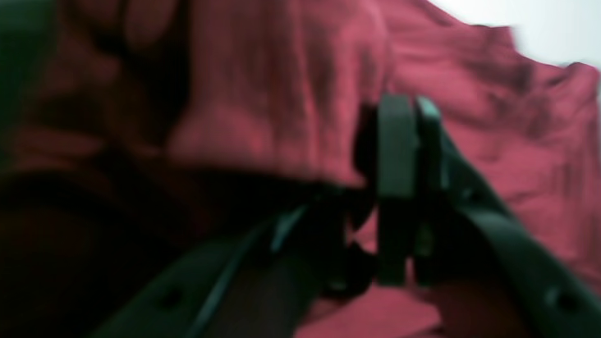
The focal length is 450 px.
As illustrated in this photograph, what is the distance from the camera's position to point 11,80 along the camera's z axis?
0.145 metres

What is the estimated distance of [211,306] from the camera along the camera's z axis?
0.065 meters

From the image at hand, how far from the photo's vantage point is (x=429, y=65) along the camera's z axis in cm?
25.1

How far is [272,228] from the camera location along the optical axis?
0.277ft

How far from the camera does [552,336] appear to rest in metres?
0.052

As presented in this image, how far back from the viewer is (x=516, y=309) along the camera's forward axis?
0.059m

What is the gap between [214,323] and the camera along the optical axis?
2.53 inches

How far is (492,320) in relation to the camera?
0.219 feet

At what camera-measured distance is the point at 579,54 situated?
0.381 metres
